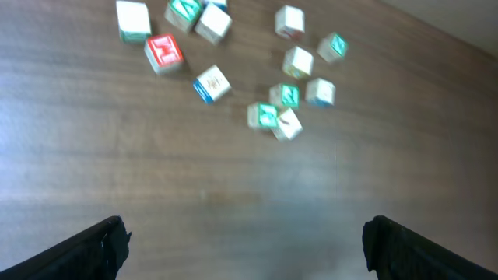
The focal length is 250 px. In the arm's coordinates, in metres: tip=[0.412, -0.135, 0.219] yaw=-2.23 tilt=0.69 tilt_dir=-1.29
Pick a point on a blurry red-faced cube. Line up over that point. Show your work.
Blurry red-faced cube: at (165, 52)
Where the gripper would land: (165, 181)
Offset right in the picture ~ -0.010 m
Offset up in the picture ~ 0.144 m
Picture right, in the arm's axes = (cos(yaw), sin(yaw)) = (cos(-2.23), sin(-2.23)) = (-0.612, -0.790)
Picture up, in the arm's axes = (-sin(yaw), cos(yaw)) = (0.790, -0.612)
Move = offset right * picture right + offset up * picture up = -0.010 * (-0.612, -0.790) + 0.144 * (0.790, -0.612) = (0.120, -0.080) m
Goal = tip + move = (0.412, -0.135) + (0.120, -0.080) = (0.532, -0.215) m
Distance to move = sqrt(0.120**2 + (-0.080)**2) = 0.144 m
Lined up before moving (within 0.02 m)? 0.144 >= 0.02, so no
